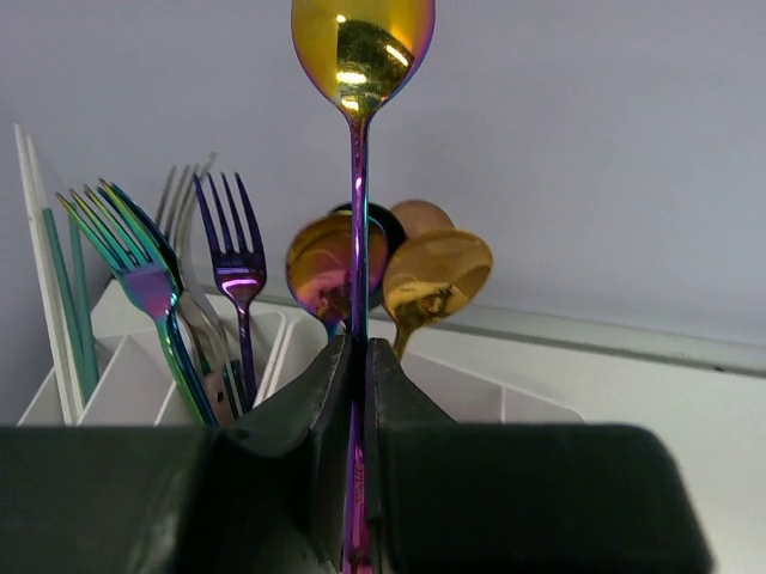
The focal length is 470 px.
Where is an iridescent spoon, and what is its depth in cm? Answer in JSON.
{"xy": [317, 269], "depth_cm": 16.2}
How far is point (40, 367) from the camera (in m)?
0.363
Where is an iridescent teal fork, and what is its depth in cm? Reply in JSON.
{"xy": [134, 257], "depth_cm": 19.0}
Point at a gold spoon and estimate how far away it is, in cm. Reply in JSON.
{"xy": [439, 269], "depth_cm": 17.3}
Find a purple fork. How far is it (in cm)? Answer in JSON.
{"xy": [237, 269], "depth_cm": 20.6}
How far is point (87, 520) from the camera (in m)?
0.030
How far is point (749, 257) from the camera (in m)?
0.284
